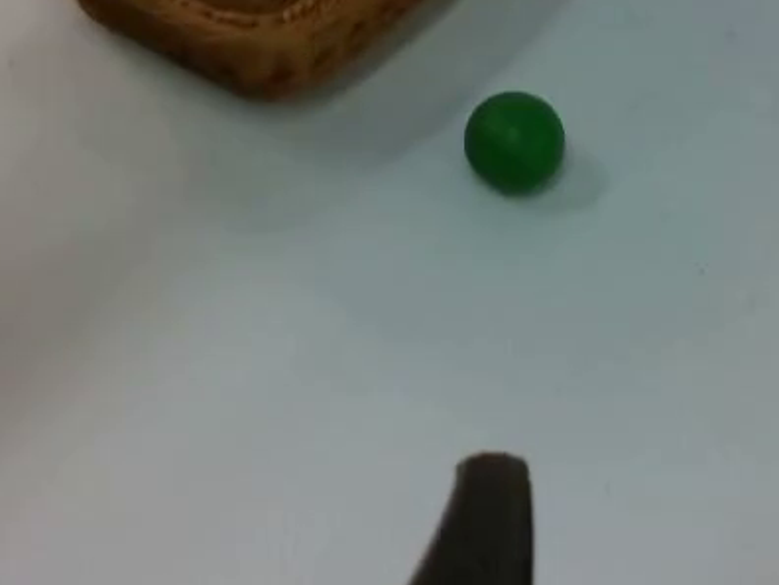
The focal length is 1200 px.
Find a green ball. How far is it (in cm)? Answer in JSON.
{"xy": [514, 136], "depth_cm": 51.7}
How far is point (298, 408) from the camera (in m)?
0.464
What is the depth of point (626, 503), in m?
0.438
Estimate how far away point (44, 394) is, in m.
0.468
